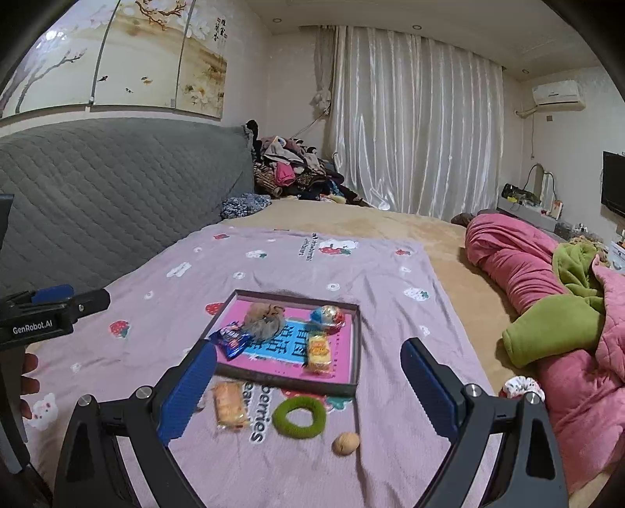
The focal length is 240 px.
Q: So how far away from us is the surface at (456, 294) in this picture?
A: 0.65 m
Q: What distance separates the surface at (446, 444) from the camera?
A: 0.25 m
Q: Say which is nearer to the lens: the surface at (268, 197) or the surface at (399, 233).
A: the surface at (399, 233)
Q: the camera and the surface at (235, 147) less than 2.3 m apart? Return a boolean.
A: true
Q: Need depth of the surface at (273, 183) from the camera.
A: 1.77 m
Q: What distance is the surface at (511, 207) from the camera at?
A: 2.01 m
